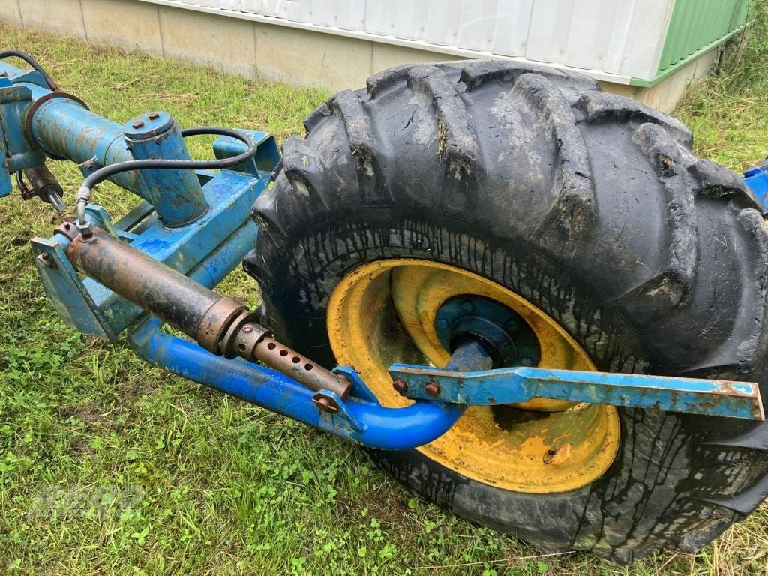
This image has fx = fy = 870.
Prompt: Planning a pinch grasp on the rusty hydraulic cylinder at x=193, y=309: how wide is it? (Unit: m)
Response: ~0.096 m

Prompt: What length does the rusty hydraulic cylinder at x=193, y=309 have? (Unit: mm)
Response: ~635 mm

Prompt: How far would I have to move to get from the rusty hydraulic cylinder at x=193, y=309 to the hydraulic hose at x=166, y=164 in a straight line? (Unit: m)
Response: ~0.417 m

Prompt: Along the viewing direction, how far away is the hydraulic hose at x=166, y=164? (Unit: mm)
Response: ~1983 mm

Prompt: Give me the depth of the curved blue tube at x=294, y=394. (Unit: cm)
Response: ~187.1 cm

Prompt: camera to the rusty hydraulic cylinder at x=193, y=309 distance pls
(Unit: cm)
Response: ~174.4 cm

